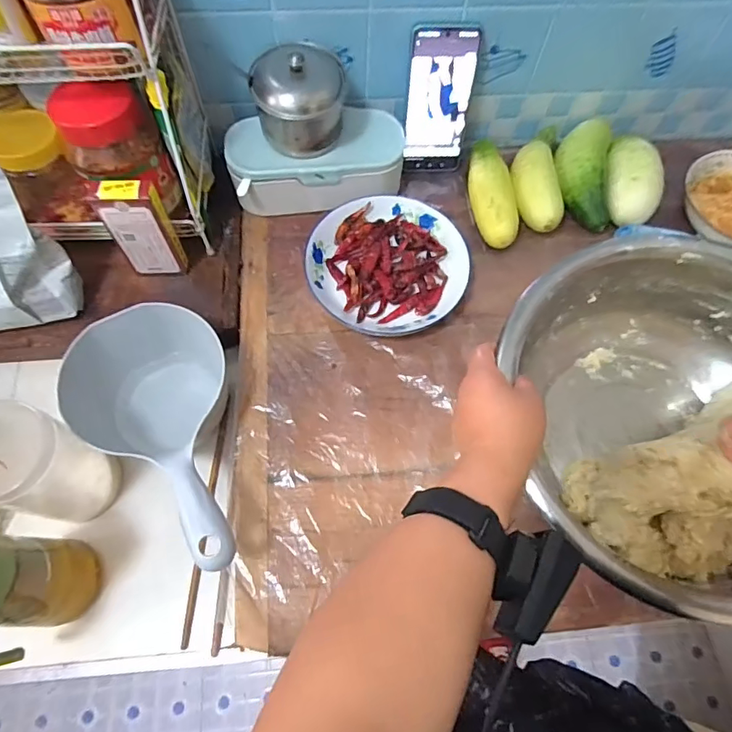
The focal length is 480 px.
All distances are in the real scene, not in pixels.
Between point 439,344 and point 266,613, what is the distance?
0.32m

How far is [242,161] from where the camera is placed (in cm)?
53.4

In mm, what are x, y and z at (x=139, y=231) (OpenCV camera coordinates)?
(-229, -135, 493)

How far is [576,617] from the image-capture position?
43.2 centimetres

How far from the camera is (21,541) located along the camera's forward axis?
1.259 ft

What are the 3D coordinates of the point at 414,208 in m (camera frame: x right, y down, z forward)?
(0.057, -0.184, 0.573)

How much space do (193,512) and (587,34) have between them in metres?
0.61

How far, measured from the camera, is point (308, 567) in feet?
1.46

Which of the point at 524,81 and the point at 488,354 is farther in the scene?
the point at 524,81

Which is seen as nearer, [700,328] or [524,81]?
[700,328]

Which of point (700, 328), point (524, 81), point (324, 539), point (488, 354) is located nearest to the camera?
point (488, 354)

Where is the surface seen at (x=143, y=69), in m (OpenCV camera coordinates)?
(-0.189, -0.251, 0.419)

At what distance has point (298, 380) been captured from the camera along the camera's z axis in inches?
20.24

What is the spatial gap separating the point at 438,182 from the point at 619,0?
0.792 feet

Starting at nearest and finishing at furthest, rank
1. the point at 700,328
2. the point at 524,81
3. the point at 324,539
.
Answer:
the point at 324,539 → the point at 700,328 → the point at 524,81

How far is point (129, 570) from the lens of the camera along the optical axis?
1.538 ft

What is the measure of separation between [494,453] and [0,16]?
506 mm

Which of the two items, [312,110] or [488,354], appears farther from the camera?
[312,110]

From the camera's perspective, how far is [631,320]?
1.706 ft

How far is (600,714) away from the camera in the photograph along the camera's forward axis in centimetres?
42.6

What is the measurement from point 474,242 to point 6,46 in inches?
18.48

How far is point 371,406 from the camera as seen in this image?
50.9cm

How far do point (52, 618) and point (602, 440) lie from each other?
547mm
